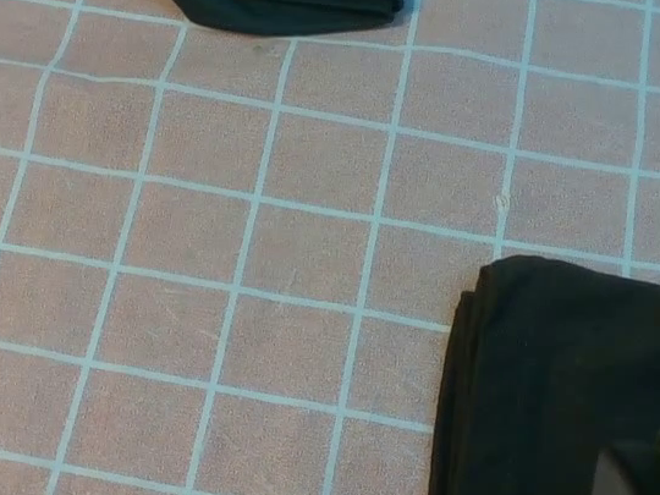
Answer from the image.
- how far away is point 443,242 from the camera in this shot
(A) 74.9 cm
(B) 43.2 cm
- B
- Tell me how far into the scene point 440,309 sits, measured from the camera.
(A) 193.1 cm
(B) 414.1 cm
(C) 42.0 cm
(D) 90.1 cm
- C
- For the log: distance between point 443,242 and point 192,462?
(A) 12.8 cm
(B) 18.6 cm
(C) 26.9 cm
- A
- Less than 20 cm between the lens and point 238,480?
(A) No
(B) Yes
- A
